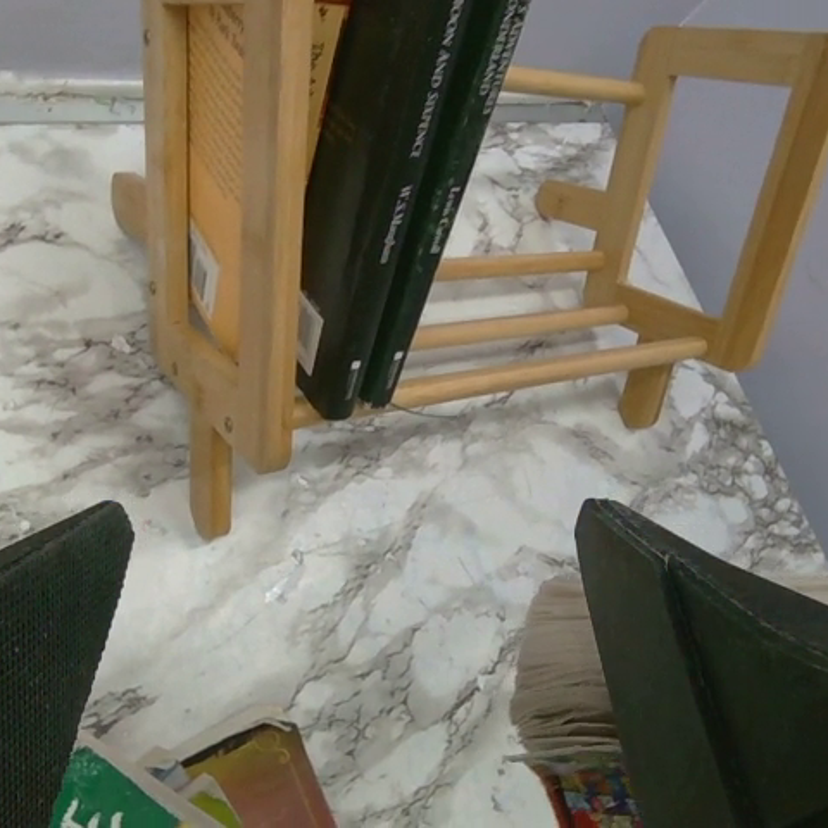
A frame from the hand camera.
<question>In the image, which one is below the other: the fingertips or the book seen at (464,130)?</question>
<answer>the fingertips</answer>
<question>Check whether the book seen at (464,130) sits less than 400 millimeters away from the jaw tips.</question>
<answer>yes</answer>
